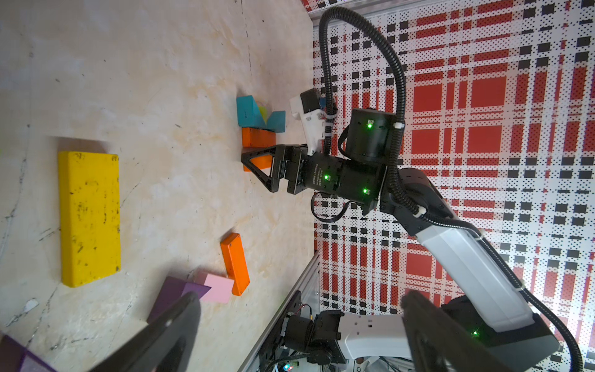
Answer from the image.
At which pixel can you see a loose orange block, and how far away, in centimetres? x=235, y=263, 30 centimetres
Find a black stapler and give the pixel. not in the image
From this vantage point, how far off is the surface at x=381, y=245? 68 centimetres
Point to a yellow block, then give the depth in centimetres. x=90, y=219, 15 centimetres
